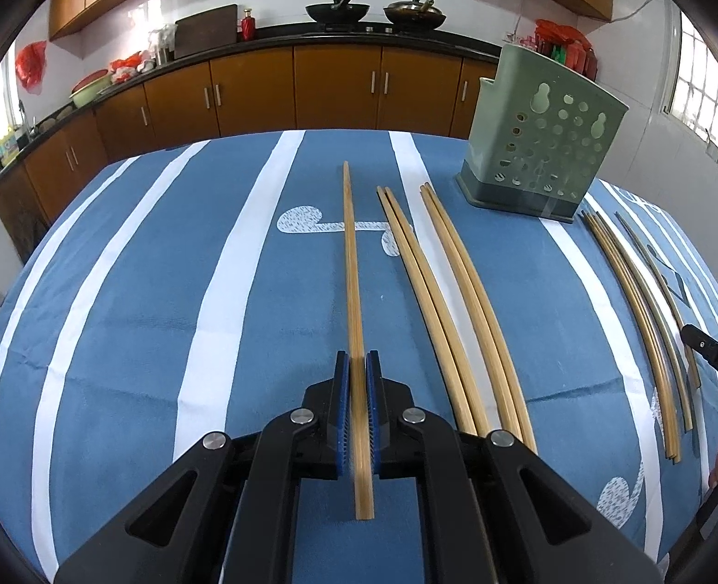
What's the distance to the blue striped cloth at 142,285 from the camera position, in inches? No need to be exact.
6 in

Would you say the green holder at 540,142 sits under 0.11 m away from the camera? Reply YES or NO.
NO

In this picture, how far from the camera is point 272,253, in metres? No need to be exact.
0.17 m

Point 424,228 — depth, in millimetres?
198 mm

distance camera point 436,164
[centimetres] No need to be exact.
27 cm

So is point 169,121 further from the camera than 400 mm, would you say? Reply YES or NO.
YES

